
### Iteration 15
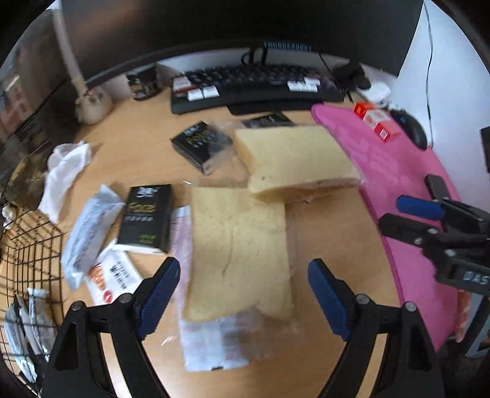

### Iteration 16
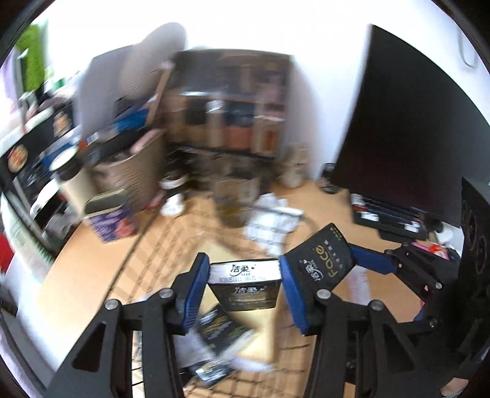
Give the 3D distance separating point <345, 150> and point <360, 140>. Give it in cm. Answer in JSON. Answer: {"result_cm": 3.6}
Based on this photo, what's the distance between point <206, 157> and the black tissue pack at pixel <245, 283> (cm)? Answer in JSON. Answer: {"result_cm": 32.1}
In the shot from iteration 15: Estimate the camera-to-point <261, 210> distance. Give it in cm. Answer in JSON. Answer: {"result_cm": 15.3}
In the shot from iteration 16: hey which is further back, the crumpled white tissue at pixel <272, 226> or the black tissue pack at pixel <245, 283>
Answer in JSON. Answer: {"result": "crumpled white tissue"}
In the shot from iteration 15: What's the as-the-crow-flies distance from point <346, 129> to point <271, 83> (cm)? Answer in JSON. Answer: {"result_cm": 14.2}
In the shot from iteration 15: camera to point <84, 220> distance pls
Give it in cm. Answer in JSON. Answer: {"result_cm": 14.1}
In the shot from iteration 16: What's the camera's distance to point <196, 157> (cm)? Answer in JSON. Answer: {"result_cm": 38.3}
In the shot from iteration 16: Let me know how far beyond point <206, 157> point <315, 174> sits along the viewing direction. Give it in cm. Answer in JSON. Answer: {"result_cm": 13.3}
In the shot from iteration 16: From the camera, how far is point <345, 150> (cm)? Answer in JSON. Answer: {"result_cm": 29.7}
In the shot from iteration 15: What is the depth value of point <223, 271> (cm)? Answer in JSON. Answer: {"result_cm": 12.6}
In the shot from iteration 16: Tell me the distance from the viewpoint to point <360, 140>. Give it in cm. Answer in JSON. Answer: {"result_cm": 27.5}
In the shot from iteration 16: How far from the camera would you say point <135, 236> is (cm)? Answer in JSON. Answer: {"result_cm": 34.0}
